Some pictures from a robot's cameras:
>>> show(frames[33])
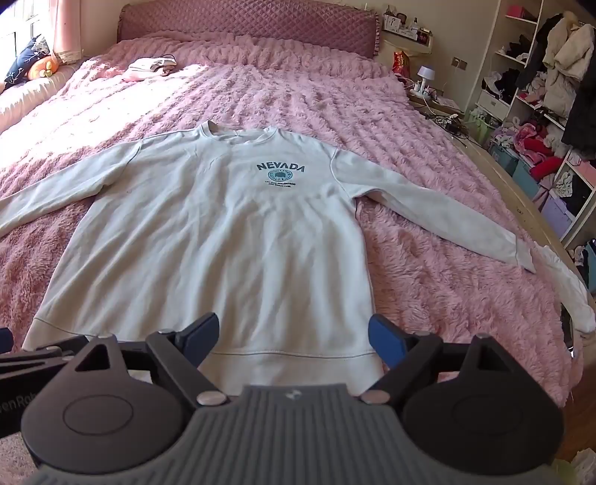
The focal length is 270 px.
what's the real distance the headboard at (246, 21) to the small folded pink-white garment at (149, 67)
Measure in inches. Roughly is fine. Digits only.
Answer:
35
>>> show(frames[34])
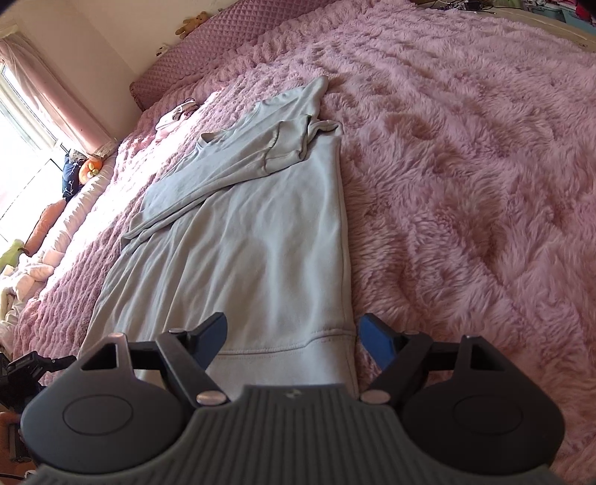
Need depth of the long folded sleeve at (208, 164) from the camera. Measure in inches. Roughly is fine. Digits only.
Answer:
19
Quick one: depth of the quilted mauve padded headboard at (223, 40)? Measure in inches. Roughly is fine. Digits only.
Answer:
61
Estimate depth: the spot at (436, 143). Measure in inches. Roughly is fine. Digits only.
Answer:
8
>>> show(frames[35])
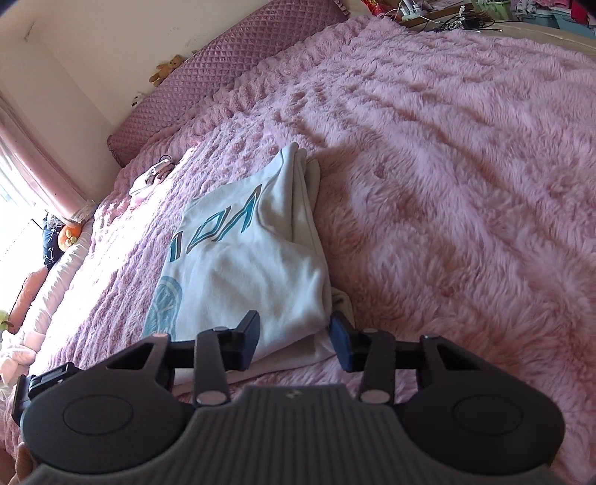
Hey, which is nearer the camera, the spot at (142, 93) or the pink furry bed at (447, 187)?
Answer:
pink furry bed at (447, 187)
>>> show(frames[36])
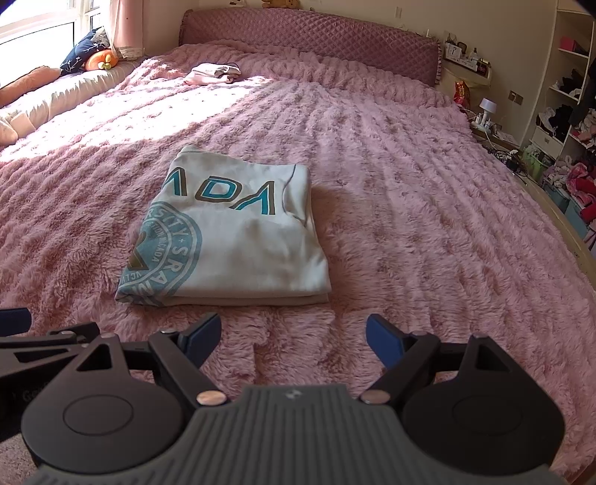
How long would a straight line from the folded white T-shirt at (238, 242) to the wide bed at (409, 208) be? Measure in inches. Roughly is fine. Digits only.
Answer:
13
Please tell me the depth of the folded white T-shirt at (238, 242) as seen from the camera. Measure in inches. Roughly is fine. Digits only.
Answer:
13
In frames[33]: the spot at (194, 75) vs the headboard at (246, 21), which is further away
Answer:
headboard at (246, 21)
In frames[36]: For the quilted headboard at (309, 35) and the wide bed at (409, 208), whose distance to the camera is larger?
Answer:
quilted headboard
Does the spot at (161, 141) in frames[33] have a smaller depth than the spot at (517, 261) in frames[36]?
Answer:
No.
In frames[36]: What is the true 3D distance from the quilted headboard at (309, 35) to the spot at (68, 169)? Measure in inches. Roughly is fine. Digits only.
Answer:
72
